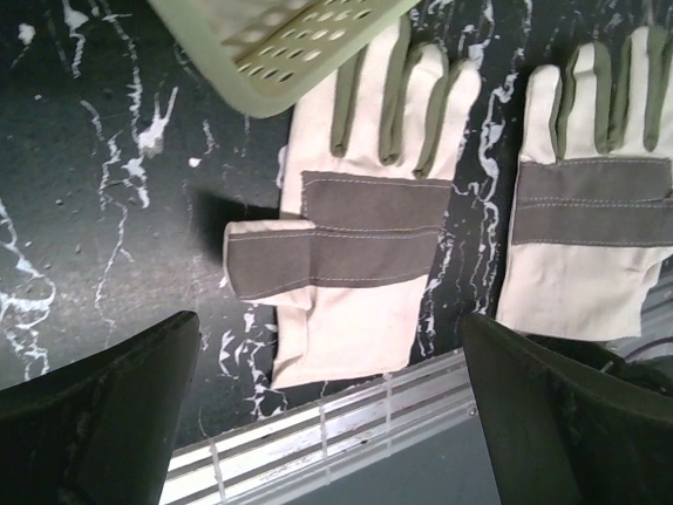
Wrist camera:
Suppose the glove at <600, 207> doesn't move. Would the basket at <264, 38> have to travel farther from the camera or closer to the camera to reach it?
Farther

Horizontal position check: is the glove at <600, 207> right or left of the basket at <264, 38> in the image?
Right

Looking from the basket at <264, 38> in the image, is the glove at <600, 207> up or down?
Down

